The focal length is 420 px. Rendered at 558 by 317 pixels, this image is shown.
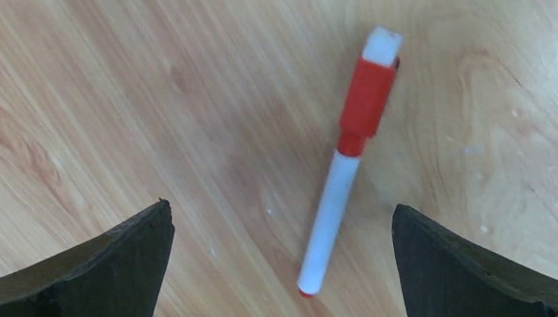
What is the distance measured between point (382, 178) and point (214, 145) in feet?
0.219

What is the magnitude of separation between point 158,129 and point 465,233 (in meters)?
0.126

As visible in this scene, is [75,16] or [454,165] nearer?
[454,165]

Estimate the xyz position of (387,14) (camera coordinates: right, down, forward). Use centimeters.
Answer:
(3.3, -4.3, 12.5)

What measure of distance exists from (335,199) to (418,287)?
0.044 meters

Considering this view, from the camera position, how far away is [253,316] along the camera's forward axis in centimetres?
20.8

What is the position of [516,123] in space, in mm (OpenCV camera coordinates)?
(73, -11, 127)

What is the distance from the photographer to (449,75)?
0.127 metres

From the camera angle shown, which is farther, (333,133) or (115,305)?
(333,133)

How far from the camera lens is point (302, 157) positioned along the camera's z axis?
6.20 inches

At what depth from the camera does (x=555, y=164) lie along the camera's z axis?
0.420 ft

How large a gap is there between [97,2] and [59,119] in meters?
0.061

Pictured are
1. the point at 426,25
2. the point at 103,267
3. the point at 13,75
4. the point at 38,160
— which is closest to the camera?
the point at 103,267

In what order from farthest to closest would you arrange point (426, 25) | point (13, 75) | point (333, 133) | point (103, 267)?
point (13, 75)
point (333, 133)
point (426, 25)
point (103, 267)

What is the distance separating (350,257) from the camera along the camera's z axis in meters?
0.171

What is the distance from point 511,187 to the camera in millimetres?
136

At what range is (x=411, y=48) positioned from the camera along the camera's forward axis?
0.417ft

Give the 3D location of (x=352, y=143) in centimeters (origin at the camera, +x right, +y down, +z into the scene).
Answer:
(2.4, -0.5, 13.6)

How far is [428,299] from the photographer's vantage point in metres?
0.111

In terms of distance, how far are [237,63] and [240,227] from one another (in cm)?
7.2

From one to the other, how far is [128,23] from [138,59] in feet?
0.044

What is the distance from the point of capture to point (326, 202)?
0.153m
